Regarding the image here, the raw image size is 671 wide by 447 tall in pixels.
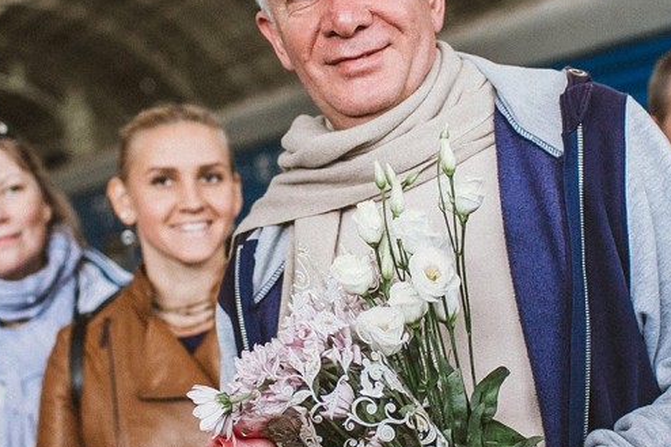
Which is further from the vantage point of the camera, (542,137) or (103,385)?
(103,385)

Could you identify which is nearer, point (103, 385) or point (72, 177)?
point (103, 385)

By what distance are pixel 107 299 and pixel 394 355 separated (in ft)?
5.76

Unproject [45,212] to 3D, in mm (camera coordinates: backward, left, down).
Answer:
(-3262, 992, -37)

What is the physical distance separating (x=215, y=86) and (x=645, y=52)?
15.0 metres

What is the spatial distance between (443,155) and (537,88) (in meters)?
0.42

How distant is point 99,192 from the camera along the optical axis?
6906 mm

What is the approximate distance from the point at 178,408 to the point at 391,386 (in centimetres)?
138

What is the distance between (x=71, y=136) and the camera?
10.4m

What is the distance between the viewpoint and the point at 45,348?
10.1 feet

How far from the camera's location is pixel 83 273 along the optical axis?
10.6ft

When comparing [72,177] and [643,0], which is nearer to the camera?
[643,0]

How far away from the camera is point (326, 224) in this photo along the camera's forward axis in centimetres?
200

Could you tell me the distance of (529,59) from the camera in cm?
367

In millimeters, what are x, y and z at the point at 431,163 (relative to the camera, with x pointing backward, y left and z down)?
(-1852, -188, -117)

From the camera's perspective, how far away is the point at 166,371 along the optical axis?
275 cm

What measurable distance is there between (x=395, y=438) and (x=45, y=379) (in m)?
1.73

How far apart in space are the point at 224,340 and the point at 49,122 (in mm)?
19764

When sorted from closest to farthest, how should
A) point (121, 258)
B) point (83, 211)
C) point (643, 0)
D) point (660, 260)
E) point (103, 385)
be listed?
point (660, 260), point (103, 385), point (643, 0), point (121, 258), point (83, 211)

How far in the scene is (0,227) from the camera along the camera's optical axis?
3.20 meters

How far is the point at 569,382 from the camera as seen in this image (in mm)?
1741

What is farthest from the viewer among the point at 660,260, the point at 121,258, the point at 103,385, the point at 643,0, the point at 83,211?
the point at 83,211

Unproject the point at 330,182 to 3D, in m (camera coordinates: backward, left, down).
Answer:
(-1.98, 0.01, -0.09)
